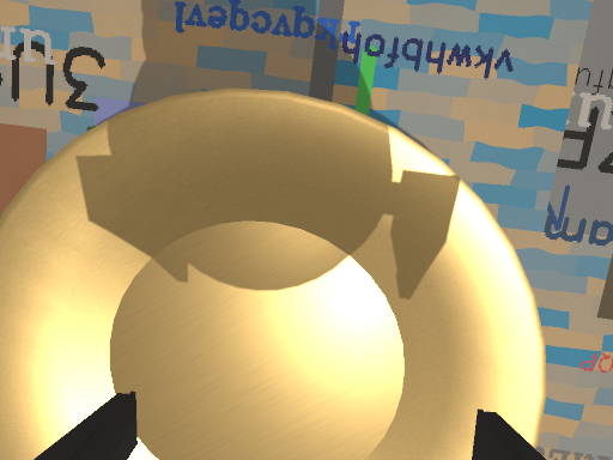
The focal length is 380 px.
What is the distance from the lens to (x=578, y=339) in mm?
162

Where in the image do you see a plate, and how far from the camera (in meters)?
(261, 289), 0.161 meters

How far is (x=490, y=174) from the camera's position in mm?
154

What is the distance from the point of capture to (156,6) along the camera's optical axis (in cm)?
15.0

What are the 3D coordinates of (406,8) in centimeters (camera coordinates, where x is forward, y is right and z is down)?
(14.6, 3.9, -8.6)

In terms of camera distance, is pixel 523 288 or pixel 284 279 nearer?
pixel 523 288

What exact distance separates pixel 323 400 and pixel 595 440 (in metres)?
0.12

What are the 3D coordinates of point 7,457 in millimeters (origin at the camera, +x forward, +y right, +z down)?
(159, -126, 96)

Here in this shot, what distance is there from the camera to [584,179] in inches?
5.99

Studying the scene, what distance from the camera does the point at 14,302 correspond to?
0.15m

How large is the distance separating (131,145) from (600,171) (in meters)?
0.18

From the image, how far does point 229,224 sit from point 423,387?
10.8cm

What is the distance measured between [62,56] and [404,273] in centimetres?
16.6

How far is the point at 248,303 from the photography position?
162 mm

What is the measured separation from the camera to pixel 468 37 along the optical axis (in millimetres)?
146

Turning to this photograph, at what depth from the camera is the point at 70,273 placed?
156 millimetres

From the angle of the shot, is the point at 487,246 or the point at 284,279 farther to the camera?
the point at 284,279
